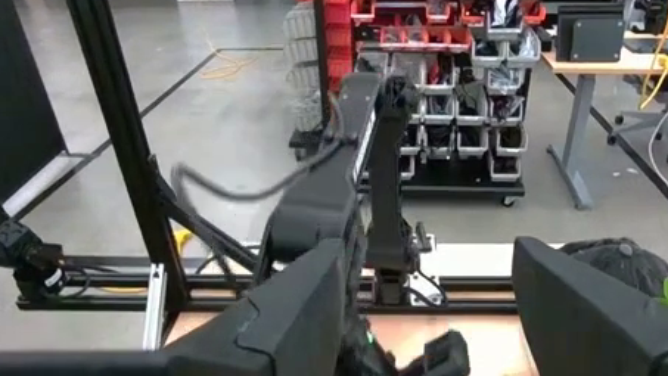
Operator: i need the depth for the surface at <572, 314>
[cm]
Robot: About 7.4cm
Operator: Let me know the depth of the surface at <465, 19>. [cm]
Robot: About 233.7cm
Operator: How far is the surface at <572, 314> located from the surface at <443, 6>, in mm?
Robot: About 2538mm
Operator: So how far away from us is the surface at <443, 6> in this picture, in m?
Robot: About 2.370m
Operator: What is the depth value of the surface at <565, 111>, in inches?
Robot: About 148.2in
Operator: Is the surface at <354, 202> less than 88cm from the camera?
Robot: Yep
